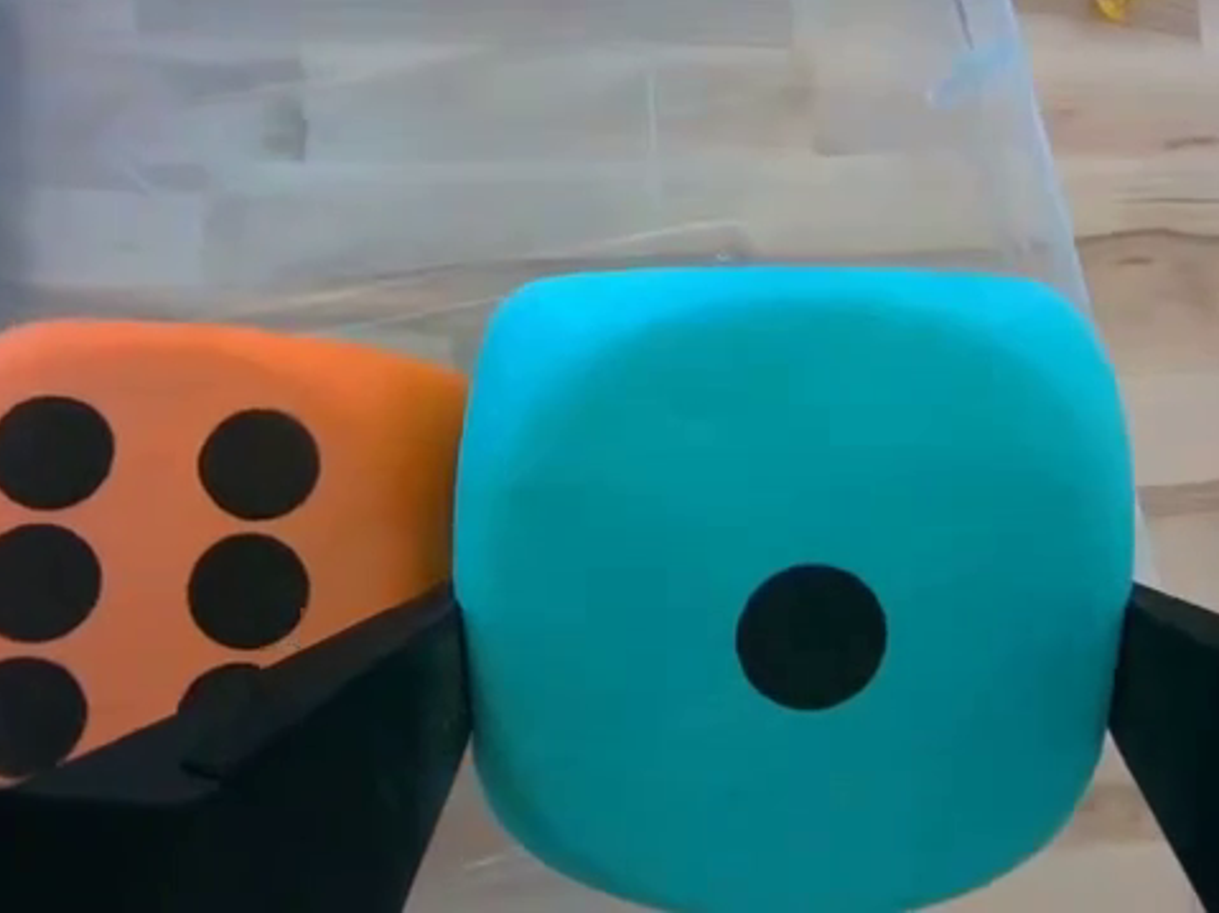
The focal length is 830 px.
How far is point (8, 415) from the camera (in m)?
0.118
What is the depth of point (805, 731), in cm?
9.4
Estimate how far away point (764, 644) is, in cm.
9.3
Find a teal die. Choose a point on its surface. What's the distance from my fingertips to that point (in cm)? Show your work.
Where the fingertips would meet: pixel (791, 606), depth ≈ 11.0 cm
Teal die: pixel (795, 507), depth ≈ 9.1 cm
Ahead = object depth - fingertip depth = 9.1 - 11.0 = -1.9 cm
Right of the fingertips ≈ -0.1 cm
Down from the fingertips ≈ -1.4 cm
Straight-line distance = √(ahead² + right² + down²) = √((-1.9)² + (-0.1)² + (-1.4)²) = 2.4 cm
